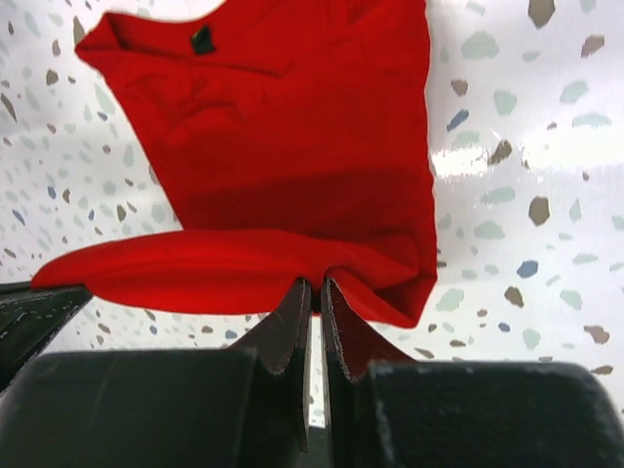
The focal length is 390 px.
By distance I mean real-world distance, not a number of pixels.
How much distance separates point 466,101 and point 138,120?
25.2 centimetres

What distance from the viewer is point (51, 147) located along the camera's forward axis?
1.254 feet

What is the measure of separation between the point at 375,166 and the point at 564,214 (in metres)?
0.125

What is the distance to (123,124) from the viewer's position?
334 millimetres

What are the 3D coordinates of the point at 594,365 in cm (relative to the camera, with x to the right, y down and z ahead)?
(21.0, 9.6, 28.9)

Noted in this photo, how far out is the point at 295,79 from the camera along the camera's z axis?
0.256 meters

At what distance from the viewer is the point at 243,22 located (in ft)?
0.830

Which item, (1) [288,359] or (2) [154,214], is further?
(2) [154,214]

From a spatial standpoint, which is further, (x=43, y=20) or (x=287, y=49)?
(x=43, y=20)

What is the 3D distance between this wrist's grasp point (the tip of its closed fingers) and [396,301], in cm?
13.7

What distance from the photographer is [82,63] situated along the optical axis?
0.318 metres

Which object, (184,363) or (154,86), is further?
(154,86)

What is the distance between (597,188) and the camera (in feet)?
0.757

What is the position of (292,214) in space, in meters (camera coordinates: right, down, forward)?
(-0.022, -0.020, 0.299)

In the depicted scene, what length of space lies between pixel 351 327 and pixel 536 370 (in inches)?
2.47

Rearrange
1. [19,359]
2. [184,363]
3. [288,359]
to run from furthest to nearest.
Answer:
[19,359], [288,359], [184,363]

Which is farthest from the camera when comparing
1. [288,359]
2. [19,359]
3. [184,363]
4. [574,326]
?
[574,326]

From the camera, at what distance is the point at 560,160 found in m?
0.230

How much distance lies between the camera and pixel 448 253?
0.287 m

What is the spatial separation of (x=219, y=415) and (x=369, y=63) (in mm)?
244

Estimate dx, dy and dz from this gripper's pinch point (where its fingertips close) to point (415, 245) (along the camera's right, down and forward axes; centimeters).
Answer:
(7.0, -1.4, 12.7)

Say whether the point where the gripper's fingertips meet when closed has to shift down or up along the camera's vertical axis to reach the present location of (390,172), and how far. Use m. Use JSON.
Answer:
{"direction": "up", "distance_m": 0.065}

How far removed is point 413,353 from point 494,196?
164 millimetres

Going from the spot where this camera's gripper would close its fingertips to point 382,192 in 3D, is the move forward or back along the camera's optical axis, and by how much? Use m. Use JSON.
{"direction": "forward", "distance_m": 0.121}

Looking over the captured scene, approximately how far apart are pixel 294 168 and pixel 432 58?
11.7 cm

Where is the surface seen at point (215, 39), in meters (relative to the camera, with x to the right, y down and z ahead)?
(-0.072, -0.139, 0.264)

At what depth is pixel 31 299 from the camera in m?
0.233
